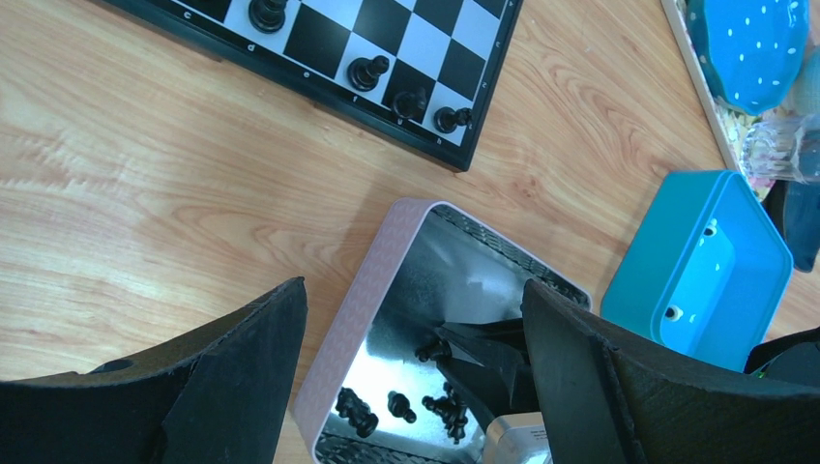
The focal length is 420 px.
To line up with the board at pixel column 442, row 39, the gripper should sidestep right.
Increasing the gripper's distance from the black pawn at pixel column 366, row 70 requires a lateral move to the right.
